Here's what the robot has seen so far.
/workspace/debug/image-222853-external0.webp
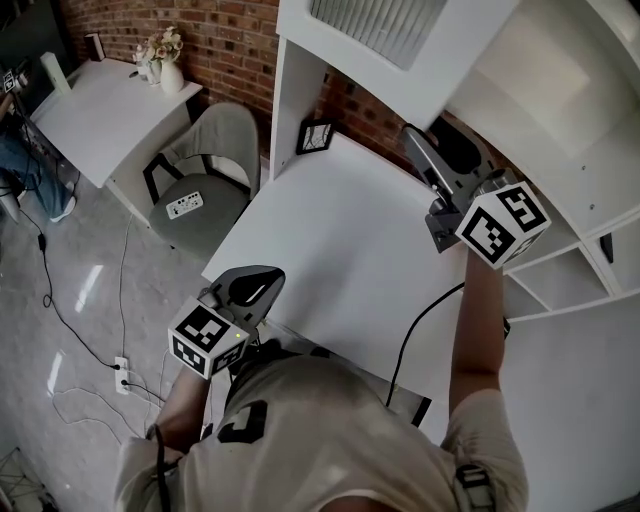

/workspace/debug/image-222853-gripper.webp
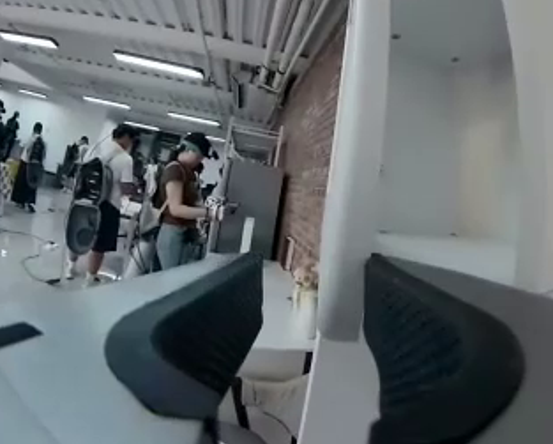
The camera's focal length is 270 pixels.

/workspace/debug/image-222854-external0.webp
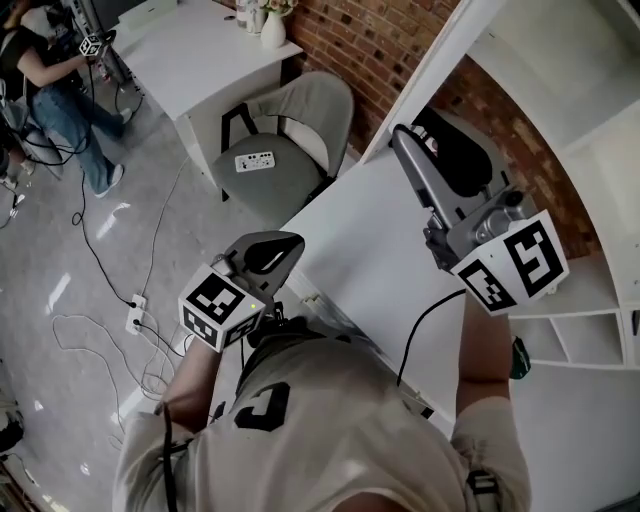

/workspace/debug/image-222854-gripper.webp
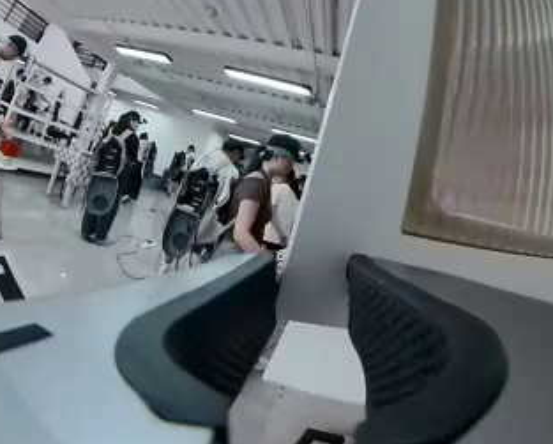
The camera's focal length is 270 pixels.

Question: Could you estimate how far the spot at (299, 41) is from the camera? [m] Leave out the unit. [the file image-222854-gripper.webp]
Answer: 2.51

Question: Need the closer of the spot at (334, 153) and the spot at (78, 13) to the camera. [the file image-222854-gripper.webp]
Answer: spot at (334, 153)

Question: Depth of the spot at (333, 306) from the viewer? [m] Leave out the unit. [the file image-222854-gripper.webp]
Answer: 0.12

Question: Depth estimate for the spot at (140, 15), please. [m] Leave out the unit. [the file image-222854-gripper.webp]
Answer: 2.76

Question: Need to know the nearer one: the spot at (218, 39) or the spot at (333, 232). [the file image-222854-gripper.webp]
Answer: spot at (333, 232)

